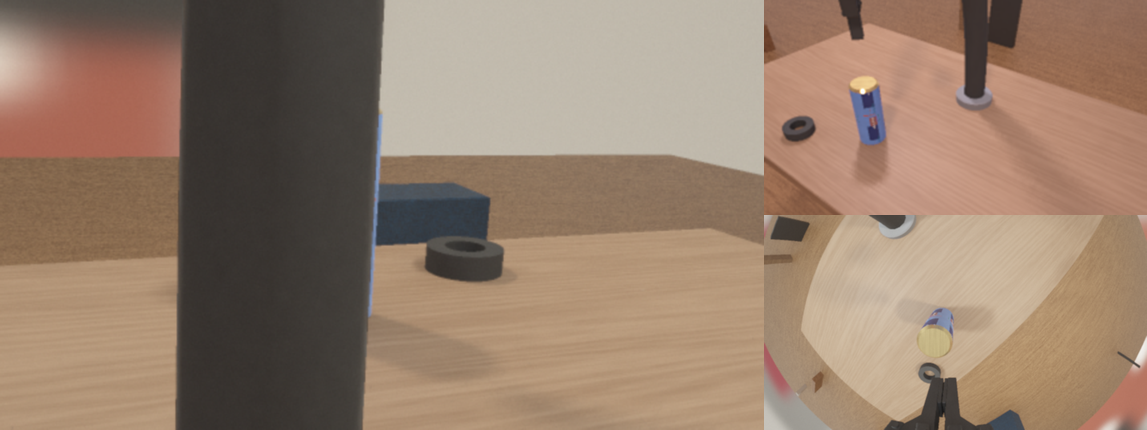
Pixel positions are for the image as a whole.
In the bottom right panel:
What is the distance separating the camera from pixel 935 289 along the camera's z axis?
30.3 centimetres

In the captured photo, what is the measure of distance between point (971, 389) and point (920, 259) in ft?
3.900

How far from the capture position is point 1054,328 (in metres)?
1.005

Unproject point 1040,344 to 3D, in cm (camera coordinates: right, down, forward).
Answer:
(73.9, 18.9, 104.7)

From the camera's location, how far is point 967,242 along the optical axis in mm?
272

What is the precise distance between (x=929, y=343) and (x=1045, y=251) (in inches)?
13.65

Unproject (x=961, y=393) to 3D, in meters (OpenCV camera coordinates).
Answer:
(0.053, 0.667, 1.187)

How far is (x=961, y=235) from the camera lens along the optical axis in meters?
0.267

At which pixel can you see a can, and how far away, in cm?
(937, 334), 19.0 cm

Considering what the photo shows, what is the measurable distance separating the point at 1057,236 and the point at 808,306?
0.833 meters

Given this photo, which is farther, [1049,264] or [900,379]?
[900,379]

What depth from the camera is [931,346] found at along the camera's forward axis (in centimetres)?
19.5

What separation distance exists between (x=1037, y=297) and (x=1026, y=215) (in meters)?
0.217

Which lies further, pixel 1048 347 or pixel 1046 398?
pixel 1046 398

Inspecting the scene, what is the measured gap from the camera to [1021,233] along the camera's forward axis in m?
0.261

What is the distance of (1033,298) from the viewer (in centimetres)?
30.8

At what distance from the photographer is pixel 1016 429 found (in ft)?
3.307

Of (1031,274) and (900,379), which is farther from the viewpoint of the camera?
(900,379)
